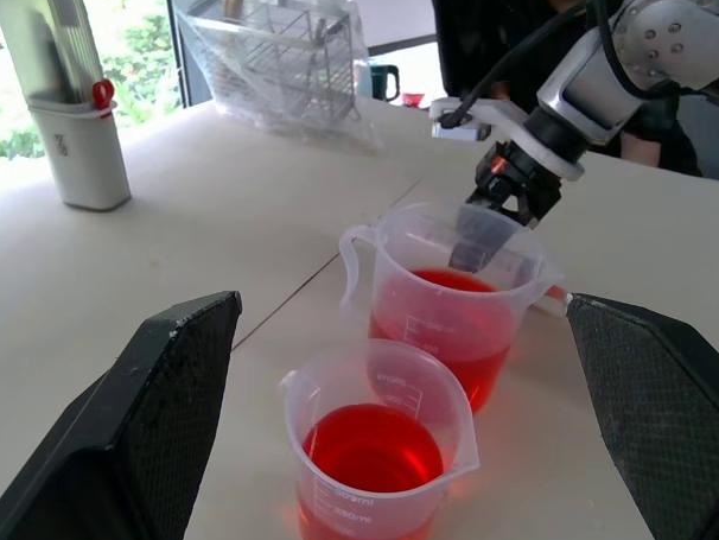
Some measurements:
Prompt: camera to pixel (325, 20) longer than camera to pixel (166, 442)?
[1] Yes [2] No
Response: [1] Yes

Prompt: camera to pixel (700, 56) longer than camera to pixel (650, 141)?
[1] Yes [2] No
Response: [2] No

Prompt: camera to pixel (708, 10) longer than camera to pixel (654, 459)?
[1] No [2] Yes
Response: [2] Yes

Prompt: Calculate the distance from pixel (67, 46) to pixel (650, 141).
[1] 83.7 in [2] 57.8 in [3] 39.9 in
Response: [3] 39.9 in

Prompt: Give me the direct distance from pixel (166, 442) to pixel (708, 10).
[1] 12.5 in [2] 25.5 in
Response: [1] 12.5 in

Prompt: i need the depth for pixel (67, 46)
[1] 9.3 in [2] 14.5 in
Response: [2] 14.5 in

Prompt: Calculate the distance from pixel (325, 20) to pixel (654, 459).
[1] 46.5 in [2] 21.7 in
Response: [2] 21.7 in

